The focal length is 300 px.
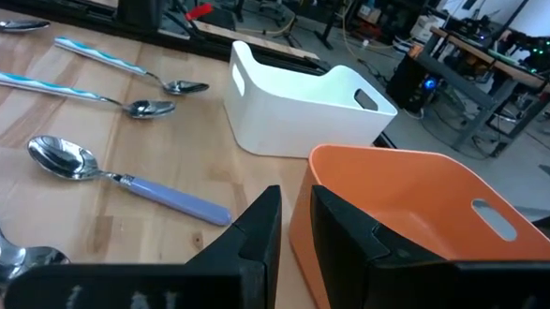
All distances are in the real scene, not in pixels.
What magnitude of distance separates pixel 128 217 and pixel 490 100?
3.37m

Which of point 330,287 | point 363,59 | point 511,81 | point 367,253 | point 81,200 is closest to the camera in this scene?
point 367,253

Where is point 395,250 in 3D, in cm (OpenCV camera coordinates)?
(2.5, 2.0, 6.3)

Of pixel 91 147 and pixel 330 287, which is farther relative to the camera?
pixel 91 147

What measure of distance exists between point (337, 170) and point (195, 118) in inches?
7.21

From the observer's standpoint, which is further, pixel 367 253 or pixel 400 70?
pixel 400 70

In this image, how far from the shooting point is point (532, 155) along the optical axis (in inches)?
138.25

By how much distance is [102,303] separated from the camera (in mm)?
33

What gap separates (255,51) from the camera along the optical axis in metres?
0.57

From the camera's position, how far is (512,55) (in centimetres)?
297.5

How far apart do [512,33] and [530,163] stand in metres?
1.40

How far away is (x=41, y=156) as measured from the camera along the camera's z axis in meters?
0.23

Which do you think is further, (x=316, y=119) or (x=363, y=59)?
(x=363, y=59)

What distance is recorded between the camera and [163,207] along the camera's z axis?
0.810 feet

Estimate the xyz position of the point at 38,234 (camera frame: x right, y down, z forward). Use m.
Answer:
(-0.153, 0.052, 0.196)

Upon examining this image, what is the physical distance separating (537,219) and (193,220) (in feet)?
9.72

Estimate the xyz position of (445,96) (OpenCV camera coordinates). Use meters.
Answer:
(1.976, -0.669, 3.496)

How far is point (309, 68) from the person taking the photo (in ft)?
1.91

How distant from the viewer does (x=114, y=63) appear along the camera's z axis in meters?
0.38

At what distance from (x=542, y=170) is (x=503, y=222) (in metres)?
3.97

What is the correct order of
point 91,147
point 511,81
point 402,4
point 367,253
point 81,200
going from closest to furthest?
point 367,253 < point 81,200 < point 91,147 < point 511,81 < point 402,4

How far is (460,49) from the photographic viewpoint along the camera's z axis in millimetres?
3399

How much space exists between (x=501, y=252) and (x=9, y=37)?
1.894ft
